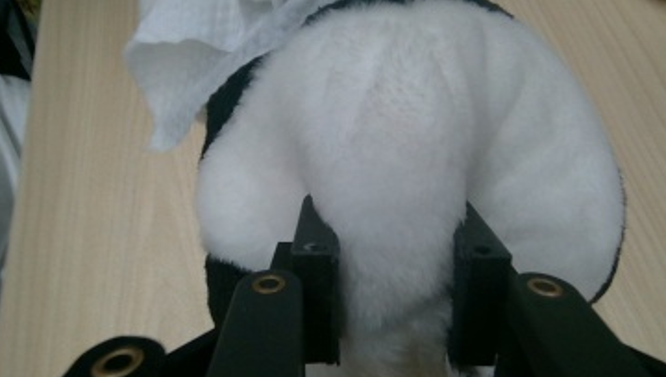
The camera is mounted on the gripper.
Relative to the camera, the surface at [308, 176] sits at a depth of 8.8 centimetres.
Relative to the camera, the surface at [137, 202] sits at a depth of 19.9 centimetres.
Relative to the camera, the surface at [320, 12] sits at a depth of 10.5 centimetres.
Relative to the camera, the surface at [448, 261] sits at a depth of 7.6 centimetres.
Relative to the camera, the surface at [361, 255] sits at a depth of 7.6 centimetres.
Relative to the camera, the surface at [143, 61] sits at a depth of 12.3 centimetres.
